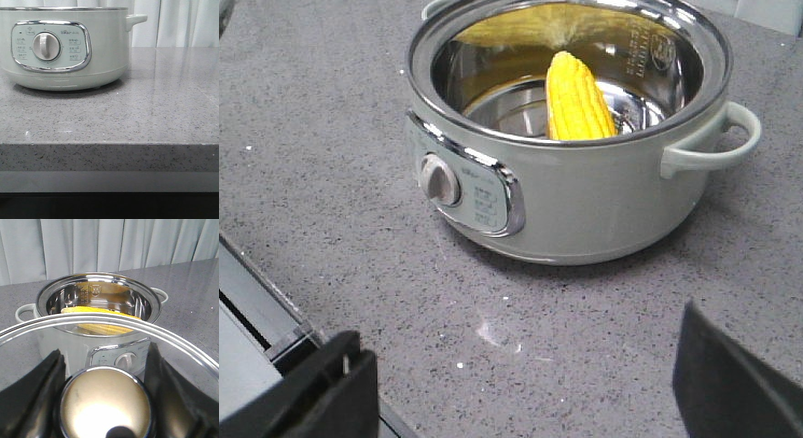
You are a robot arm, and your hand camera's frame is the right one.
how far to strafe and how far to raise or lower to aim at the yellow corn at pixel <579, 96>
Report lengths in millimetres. 49 millimetres right and 14 millimetres up
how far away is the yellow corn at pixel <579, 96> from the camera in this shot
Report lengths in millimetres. about 426 millimetres
